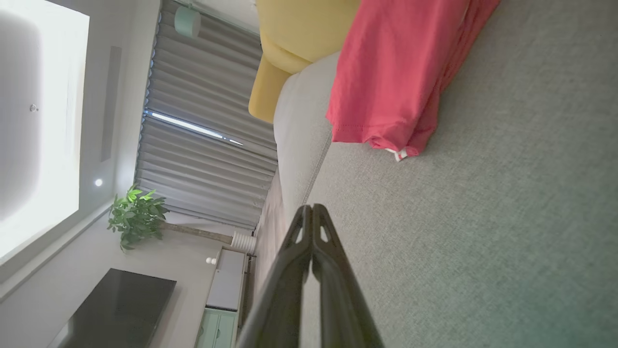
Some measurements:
**The spot at pixel <53, 20> is how far from the camera in m? Leave out the unit.**
1.88

**How much larger is the depth of the garment at <391, 72> than that of the seat cushion at <483, 218> in m? Leave out the unit.**
0.06

**From where this photo was taken, how far away is the spot at pixel <191, 15> in m? Leave out the unit.**
2.53

